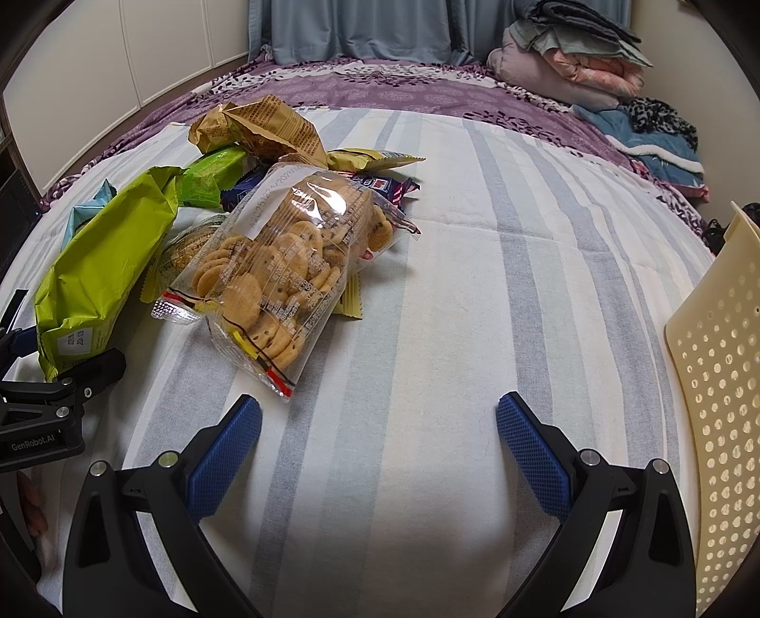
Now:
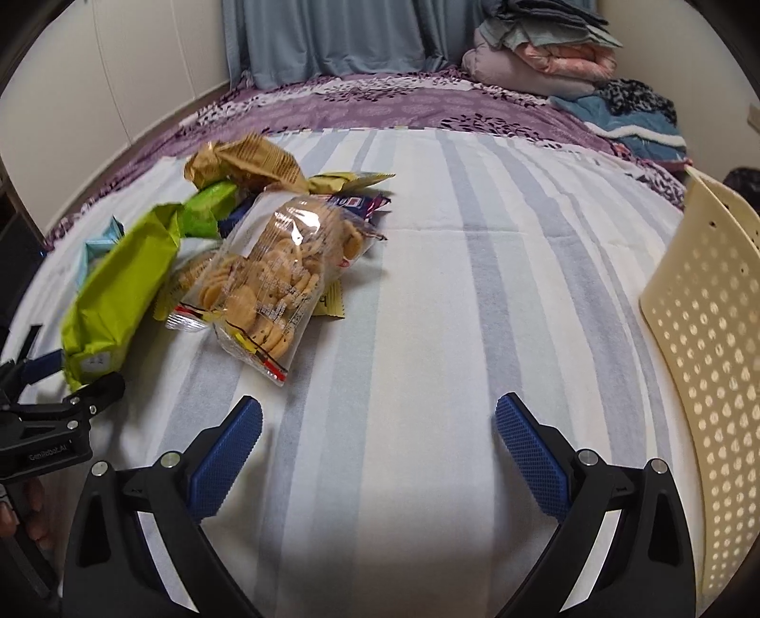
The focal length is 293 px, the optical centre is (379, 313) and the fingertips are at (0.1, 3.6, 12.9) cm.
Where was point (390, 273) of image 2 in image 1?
[416, 270]
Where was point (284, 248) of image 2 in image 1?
[301, 233]
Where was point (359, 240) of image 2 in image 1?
[388, 230]
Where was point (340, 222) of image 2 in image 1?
[370, 207]
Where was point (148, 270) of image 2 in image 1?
[141, 235]
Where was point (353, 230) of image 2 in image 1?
[382, 218]
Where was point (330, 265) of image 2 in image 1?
[353, 257]
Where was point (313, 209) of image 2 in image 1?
[339, 188]
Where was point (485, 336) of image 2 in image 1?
[517, 355]
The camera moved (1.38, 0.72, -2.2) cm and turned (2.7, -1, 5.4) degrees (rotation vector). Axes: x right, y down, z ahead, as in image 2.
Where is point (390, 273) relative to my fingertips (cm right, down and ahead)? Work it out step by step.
Match in image 1: (416, 270)
Lens distortion: small
With the camera's turn undone = (416, 270) rotated by (-2.7, 1, -5.4) degrees = (417, 280)
Shift in x = 417 - 390 = 27 px
Pixels from centre = 417 - 379 = 38 px
Depth = (focal length × move right - pixels from centre × move ahead) / shift = (293 × 1.38 - 38 × (-2.2)) / 27 = (404.34 - (-83.6)) / 27 = 487.94 / 27 = 18.1 cm
Right of the camera = (x - centre x) × depth / focal length = (390 - 379) × 18.1 / 293 = 0.7 cm
Down from the camera = (y - centre y) × depth / focal length = (273 - 313) × 18.1 / 293 = -2.5 cm
Offset = (right, down, depth) - fingertips = (0.7, -2.5, 18.1) - (0.1, 3.6, 12.9) = (0.6, -6.1, 5.2) cm
Between the fingers? no
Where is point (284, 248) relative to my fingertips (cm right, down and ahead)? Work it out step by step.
Match in image 1: (301, 233)
Lens distortion: small
With the camera's turn undone = (301, 233) rotated by (-2.7, 1, -5.4) degrees = (301, 255)
Shift in x = 301 - 284 = 17 px
Pixels from centre = 301 - 379 = -78 px
Depth = (focal length × move right - pixels from centre × move ahead) / shift = (293 × 1.38 - (-78) × (-2.2)) / 17 = (404.34 - 171.6) / 17 = 232.74 / 17 = 13.7 cm
Right of the camera ≈ -4.6 cm
Down from the camera ≈ -3.2 cm
Offset = (right, down, depth) - fingertips = (-4.6, -3.2, 13.7) - (0.1, 3.6, 12.9) = (-4.7, -6.8, 0.8) cm
Between the fingers? no
